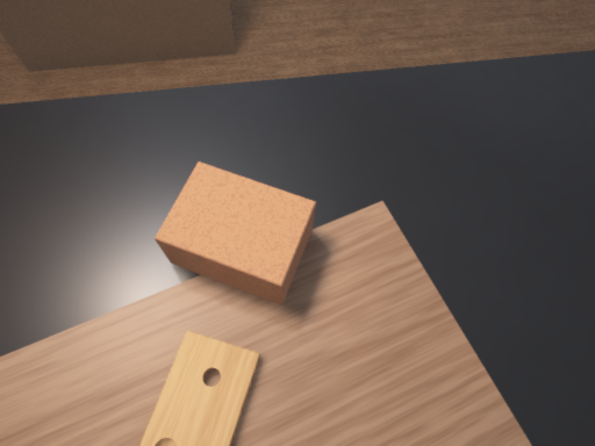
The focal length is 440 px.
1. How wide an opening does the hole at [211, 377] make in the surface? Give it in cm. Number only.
1.1
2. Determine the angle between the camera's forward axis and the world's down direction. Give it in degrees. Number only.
26
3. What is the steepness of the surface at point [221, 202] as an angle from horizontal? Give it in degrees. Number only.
0
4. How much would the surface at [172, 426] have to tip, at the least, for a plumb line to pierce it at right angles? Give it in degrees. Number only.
0
